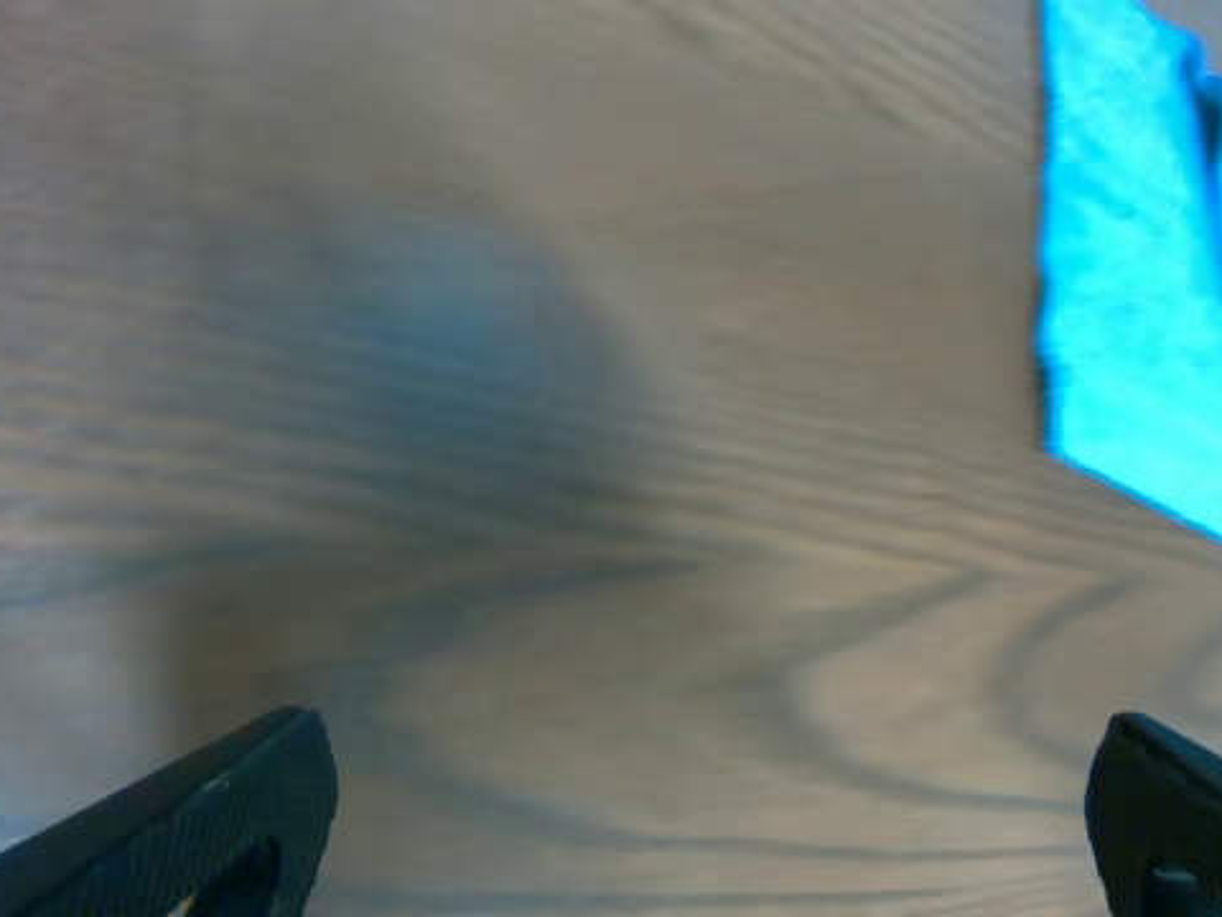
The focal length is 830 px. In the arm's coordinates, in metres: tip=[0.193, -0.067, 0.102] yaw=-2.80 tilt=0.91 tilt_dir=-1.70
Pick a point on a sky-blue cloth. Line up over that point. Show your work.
Sky-blue cloth: pixel (1220, 345)
Where the gripper would land: (445, 744)
Gap right in the image ≈ 0.351 m
Gap up in the image ≈ 0.185 m
Image right, in the arm's axes = (cos(yaw), sin(yaw)) = (cos(-2.80), sin(-2.80)) = (-0.942, -0.335)
Image up, in the arm's axes = (-sin(yaw), cos(yaw)) = (0.335, -0.942)
Move = gap right × image right + gap up × image up = 0.351 × (-0.942, -0.335) + 0.185 × (0.335, -0.942) = (-0.269, -0.292) m
New position = tip + move = (0.193, -0.067) + (-0.269, -0.292) = (-0.076, -0.359) m
Length of the move = √((-0.269)² + (-0.292)²) = 0.397 m
Lined up already (within 0.02 m)? 0.397 ≥ 0.02, so no
